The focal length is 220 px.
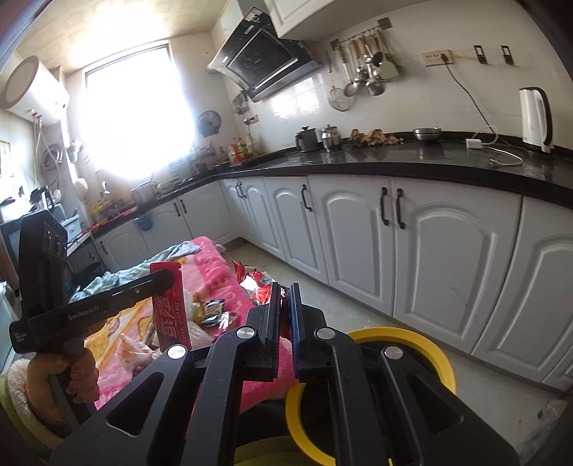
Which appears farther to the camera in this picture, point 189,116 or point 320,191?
point 189,116

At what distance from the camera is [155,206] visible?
5.318 ft

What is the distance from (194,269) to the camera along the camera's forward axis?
66.6cm

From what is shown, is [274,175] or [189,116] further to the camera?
[189,116]

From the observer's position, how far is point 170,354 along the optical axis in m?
0.063

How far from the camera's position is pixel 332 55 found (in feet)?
3.211

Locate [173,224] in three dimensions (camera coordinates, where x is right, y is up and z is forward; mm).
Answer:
(-959, 93, 1721)

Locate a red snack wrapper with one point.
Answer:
(263, 293)

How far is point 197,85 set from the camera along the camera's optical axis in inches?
78.18

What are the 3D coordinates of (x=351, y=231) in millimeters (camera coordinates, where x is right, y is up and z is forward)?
(257, 15, 819)

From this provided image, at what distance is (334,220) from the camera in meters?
0.874

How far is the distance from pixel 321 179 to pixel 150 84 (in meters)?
2.434

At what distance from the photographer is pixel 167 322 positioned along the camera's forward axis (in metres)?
0.170

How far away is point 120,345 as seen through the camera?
304 millimetres

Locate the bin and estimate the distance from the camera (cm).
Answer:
(439, 358), 25.1 cm

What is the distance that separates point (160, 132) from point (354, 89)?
6.550 ft

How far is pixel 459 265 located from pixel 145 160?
8.492 feet

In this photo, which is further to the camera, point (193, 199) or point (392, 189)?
point (193, 199)

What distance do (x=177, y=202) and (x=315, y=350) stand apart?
6.284 feet
